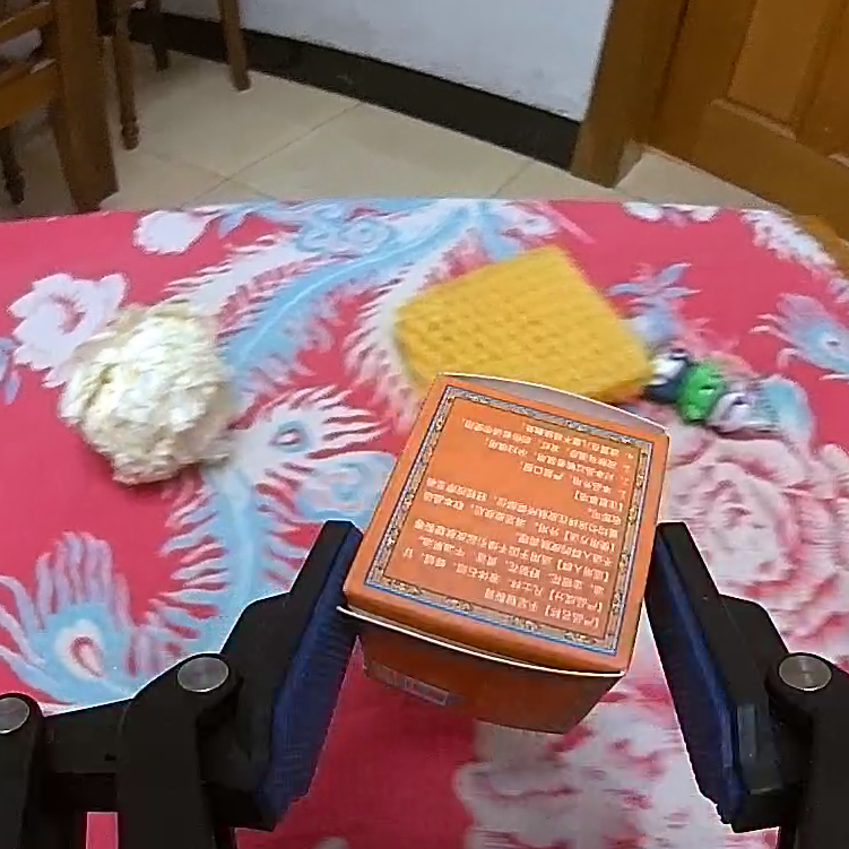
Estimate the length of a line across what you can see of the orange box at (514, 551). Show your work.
True size ≈ 4.3 cm
Opposite edges: (383, 498), (643, 603)
Size in pixels = √((643 − 383)² + (603 − 498)²) = 280 px
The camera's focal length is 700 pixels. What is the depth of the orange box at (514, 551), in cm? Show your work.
Depth = focal length × true size / size in pixels = 700 × 4.3 / 280 = 10.8 cm
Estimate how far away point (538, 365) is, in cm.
25.6
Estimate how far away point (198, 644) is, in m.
0.18
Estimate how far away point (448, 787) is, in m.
0.17
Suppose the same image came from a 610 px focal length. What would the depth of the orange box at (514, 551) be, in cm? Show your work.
Depth = focal length × true size / size in pixels = 610 × 4.3 / 280 = 9.4 cm
